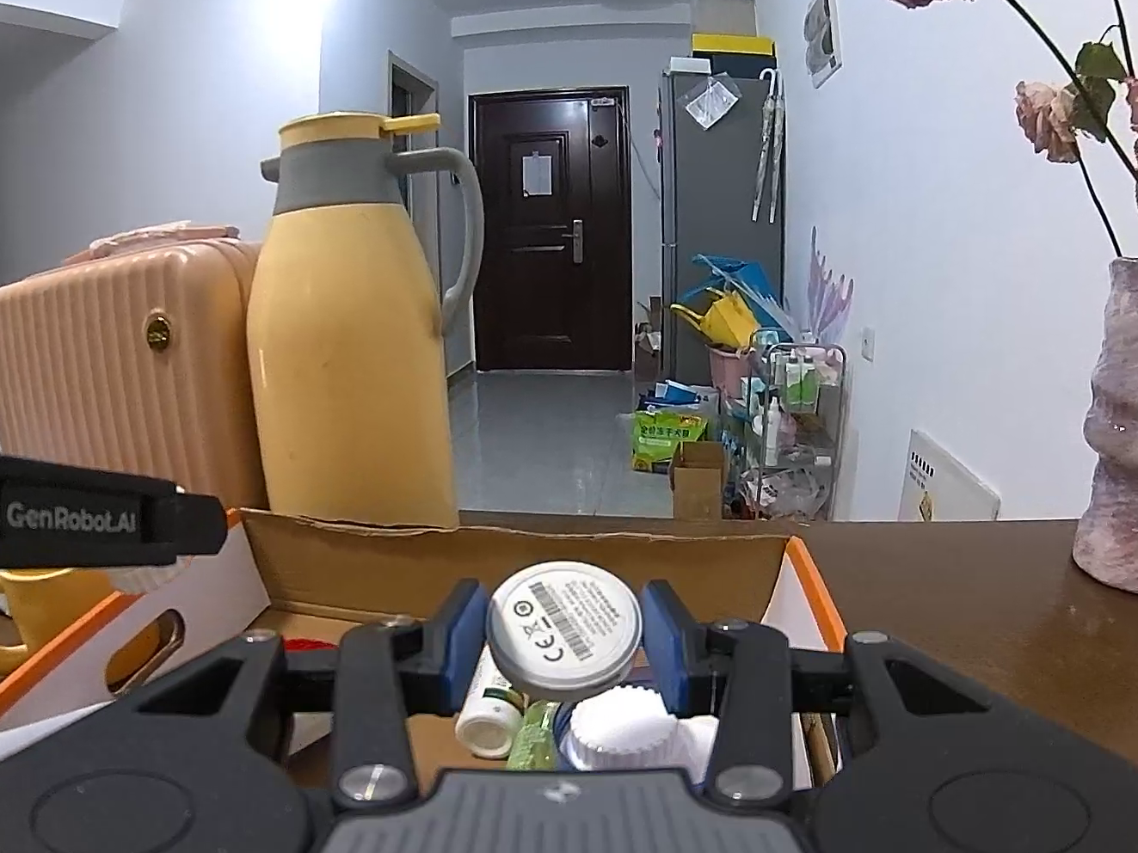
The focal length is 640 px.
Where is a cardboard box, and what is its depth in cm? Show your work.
Pixel: (698, 462)
Opposite edges: (669, 480), (725, 480)
Apparent size = 725 − 669 = 56 px
Physical size ≈ 18.4 cm
Distance = focal length × physical size / apparent size = 640 × 18.4 / 56 = 210.3 cm
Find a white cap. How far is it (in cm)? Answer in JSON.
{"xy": [564, 625], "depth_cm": 13.9}
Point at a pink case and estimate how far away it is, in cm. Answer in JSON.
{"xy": [115, 361], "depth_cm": 38.6}
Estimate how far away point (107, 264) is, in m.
0.369
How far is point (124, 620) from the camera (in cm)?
25.1
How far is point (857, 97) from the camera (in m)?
1.525
